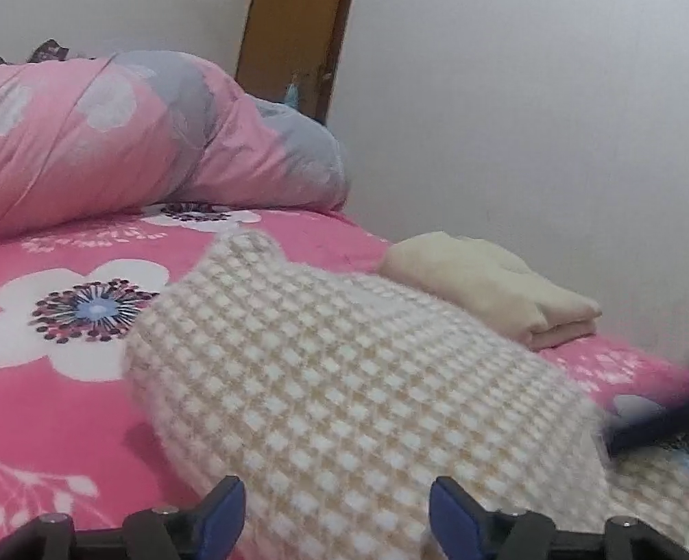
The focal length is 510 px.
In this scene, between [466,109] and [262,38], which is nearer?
[466,109]

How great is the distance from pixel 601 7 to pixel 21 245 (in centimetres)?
159.9

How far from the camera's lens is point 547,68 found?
1445mm

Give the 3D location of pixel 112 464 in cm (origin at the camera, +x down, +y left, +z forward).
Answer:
(9.9, 13.0, 25.2)

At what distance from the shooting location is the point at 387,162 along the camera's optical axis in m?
2.02

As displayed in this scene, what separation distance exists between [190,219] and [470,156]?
3.849 ft

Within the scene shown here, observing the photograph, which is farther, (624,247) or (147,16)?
(147,16)

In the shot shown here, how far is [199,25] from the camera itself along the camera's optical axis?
2.62 metres

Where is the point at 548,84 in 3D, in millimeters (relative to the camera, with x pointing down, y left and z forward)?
(-639, -635, 1451)

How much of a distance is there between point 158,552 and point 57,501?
0.19 meters

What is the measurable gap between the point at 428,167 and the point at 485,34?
21.70 inches

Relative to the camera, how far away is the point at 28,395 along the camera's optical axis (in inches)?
11.43

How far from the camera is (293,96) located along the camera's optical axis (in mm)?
2329

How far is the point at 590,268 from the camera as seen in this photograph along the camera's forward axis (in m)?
1.42

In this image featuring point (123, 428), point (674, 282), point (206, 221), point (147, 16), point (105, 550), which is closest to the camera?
point (105, 550)

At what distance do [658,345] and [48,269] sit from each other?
1459 mm

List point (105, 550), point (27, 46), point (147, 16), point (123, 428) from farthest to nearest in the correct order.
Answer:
point (147, 16)
point (27, 46)
point (123, 428)
point (105, 550)

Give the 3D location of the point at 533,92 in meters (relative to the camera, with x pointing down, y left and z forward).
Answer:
(-0.622, -0.599, 1.493)

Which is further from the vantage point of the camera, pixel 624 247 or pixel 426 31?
pixel 426 31

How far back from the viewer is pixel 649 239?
126.9cm

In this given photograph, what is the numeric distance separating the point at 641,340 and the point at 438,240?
1005 mm

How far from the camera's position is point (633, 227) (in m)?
1.30

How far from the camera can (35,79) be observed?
602 mm
